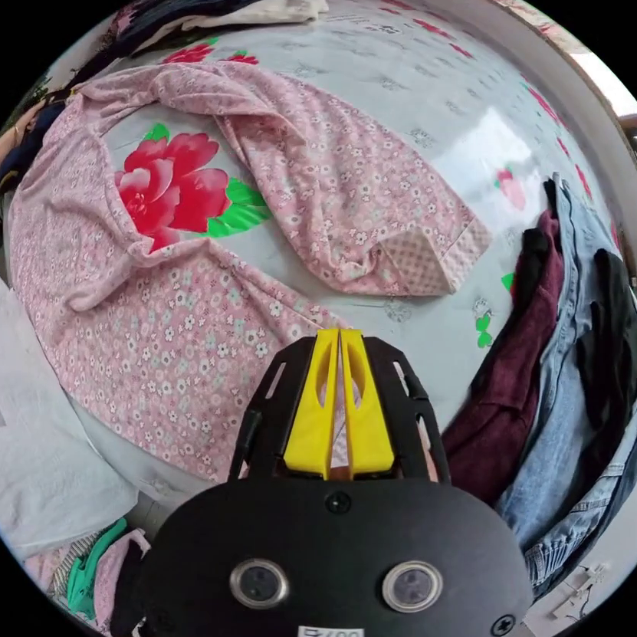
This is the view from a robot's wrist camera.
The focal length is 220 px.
the point at column 246, row 292 depth from viewpoint:
7 inches.
depth at the point at column 376, row 208:
8 inches.
the point at column 437, row 247 depth (from camera):
8 inches.
